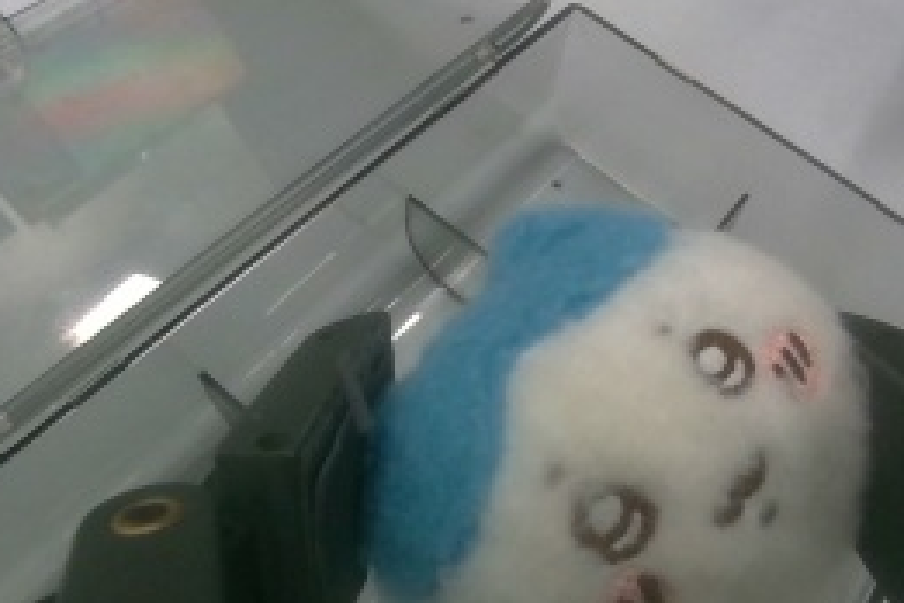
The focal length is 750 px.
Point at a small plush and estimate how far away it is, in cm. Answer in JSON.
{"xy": [614, 490], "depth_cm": 6.3}
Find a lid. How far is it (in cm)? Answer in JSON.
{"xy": [46, 185], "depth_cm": 18.2}
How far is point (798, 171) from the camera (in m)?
0.172
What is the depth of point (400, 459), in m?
0.073
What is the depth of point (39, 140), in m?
0.188
